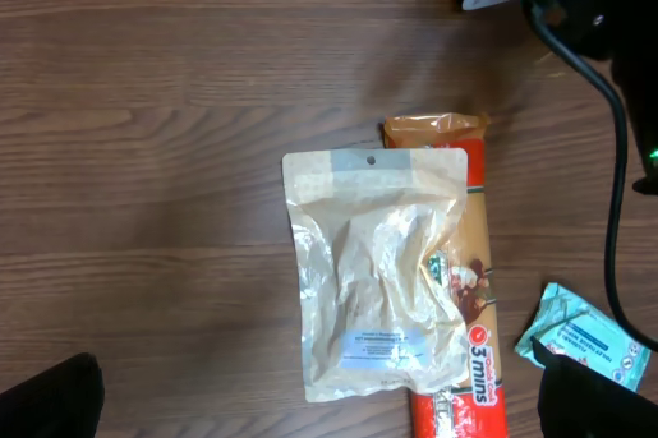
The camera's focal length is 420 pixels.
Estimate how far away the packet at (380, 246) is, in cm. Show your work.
Actual span ≈ 21.6 cm
Opposite edges: (373, 150), (392, 388)
Span in the image = √((392 - 373)² + (388 - 150)²) = 239 px
Distance = focal length · actual span / span in the image = 420 · 21.6 / 239 = 38.0 cm
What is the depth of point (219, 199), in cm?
37.4
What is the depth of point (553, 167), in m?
0.414
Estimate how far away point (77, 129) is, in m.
0.357
